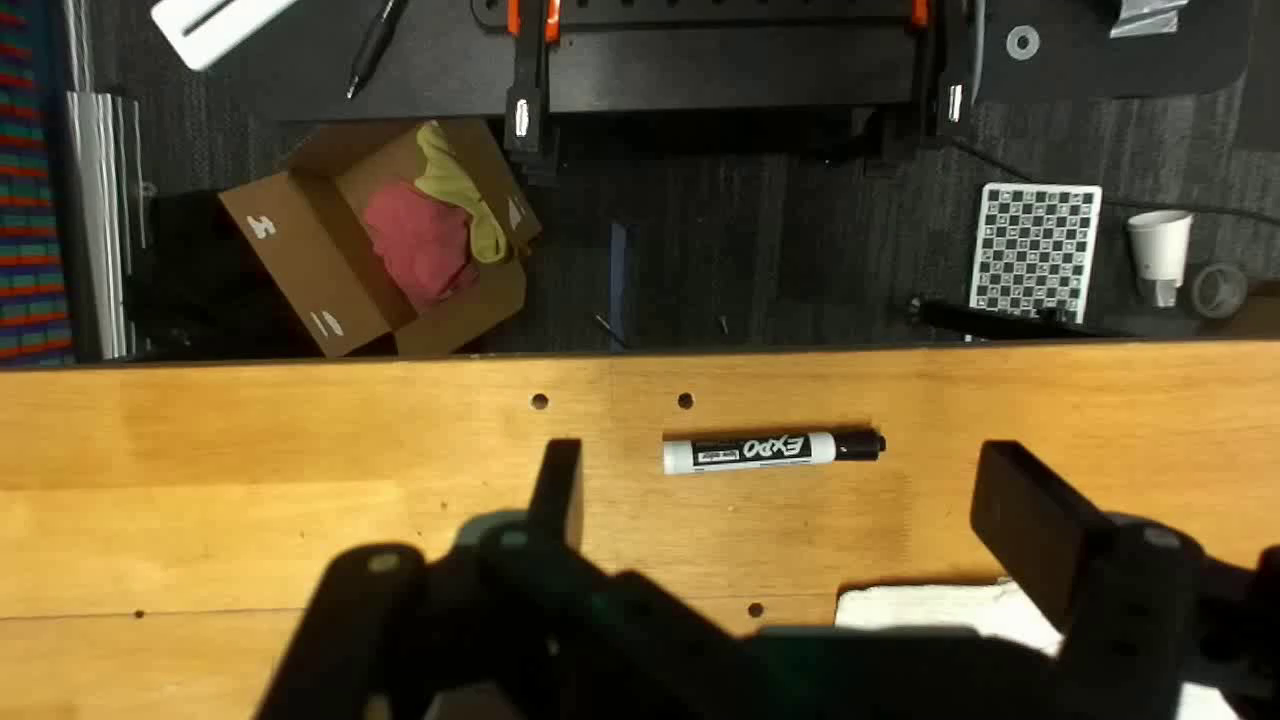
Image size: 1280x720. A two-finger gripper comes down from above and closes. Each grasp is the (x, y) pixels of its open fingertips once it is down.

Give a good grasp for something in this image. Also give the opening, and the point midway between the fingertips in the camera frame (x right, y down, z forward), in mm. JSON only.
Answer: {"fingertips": [[770, 415], [773, 477]], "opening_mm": 36, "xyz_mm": [71, 46, 406]}

